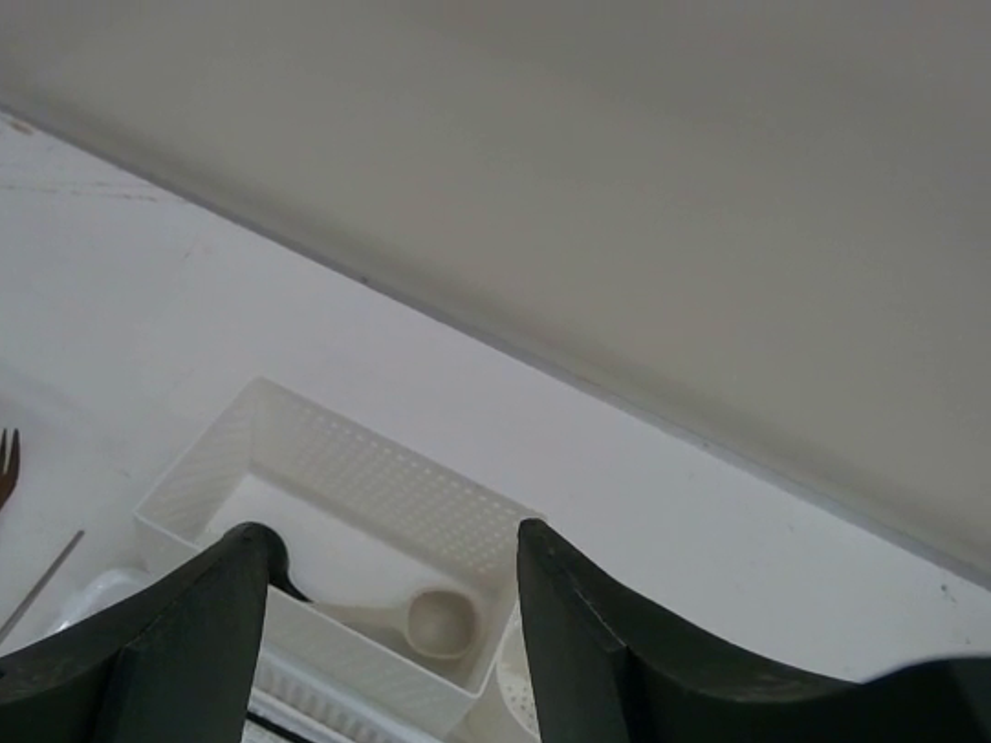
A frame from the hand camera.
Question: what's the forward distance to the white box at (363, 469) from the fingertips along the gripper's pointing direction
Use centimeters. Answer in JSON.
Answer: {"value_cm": 20.3}

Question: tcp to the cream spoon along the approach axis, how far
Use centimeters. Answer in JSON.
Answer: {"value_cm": 12.3}

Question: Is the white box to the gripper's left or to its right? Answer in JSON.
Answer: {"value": "left"}

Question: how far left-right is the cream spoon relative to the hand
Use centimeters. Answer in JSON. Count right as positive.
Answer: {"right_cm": 1.5}

